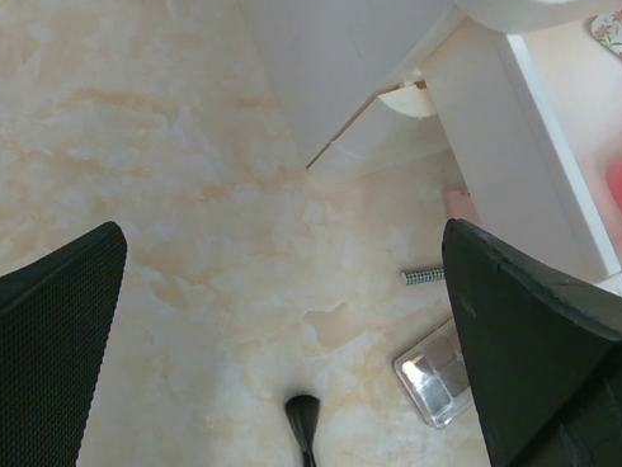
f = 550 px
pointing line of jaws within 4 cm of the drawer box located at (x=549, y=111)
[A] Yes
[B] No
[B]
